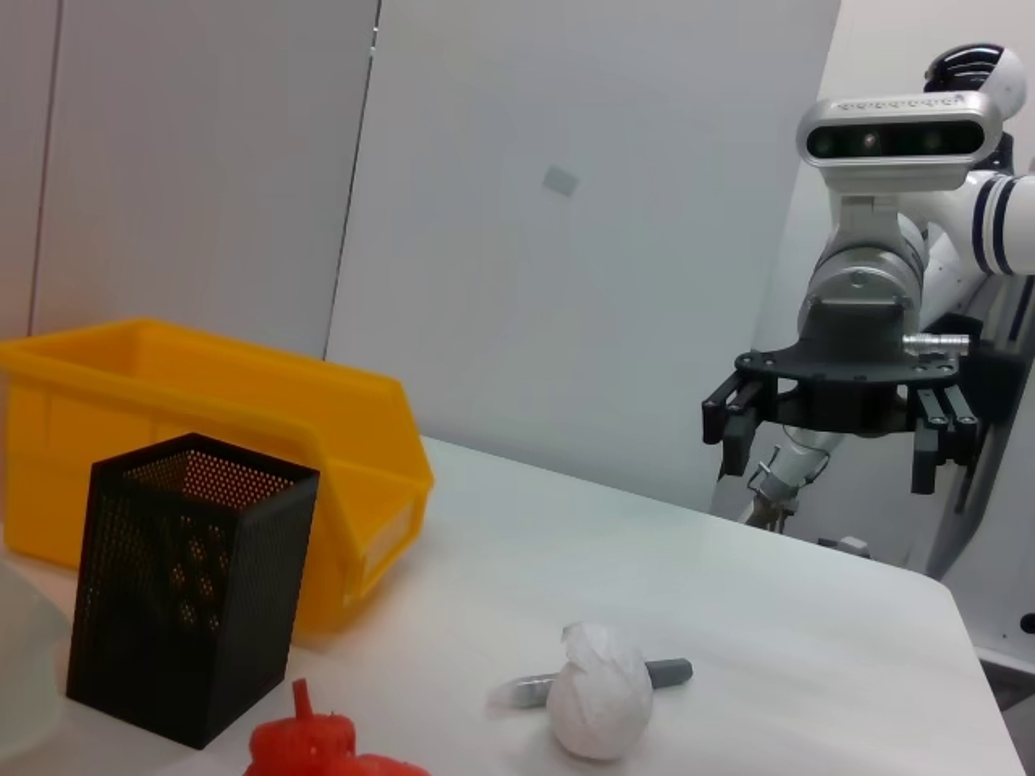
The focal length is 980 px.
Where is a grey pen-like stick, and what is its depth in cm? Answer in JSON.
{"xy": [523, 694], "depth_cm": 50.3}
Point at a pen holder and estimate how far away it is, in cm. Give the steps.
Location: (196, 537)
Opposite edges: (159, 732), (212, 440)
Apparent size = sqrt((212 - 159)^2 + (732 - 440)^2) = 297 px
Physical size: about 13.2 cm
Depth = focal length * physical size / apparent size = 980 * 13.2 / 297 = 43.6 cm
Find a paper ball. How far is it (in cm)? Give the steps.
Location: (602, 694)
Opposite edges: (555, 682), (652, 706)
Apparent size = sqrt((652 - 555)^2 + (706 - 682)^2) = 100 px
Physical size: about 4.6 cm
Depth = focal length * physical size / apparent size = 980 * 4.6 / 100 = 45.1 cm
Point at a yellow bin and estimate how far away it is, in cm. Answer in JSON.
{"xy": [102, 392], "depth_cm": 51.2}
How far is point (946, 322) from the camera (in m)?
1.93
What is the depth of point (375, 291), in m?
0.94
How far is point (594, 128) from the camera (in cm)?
87.6
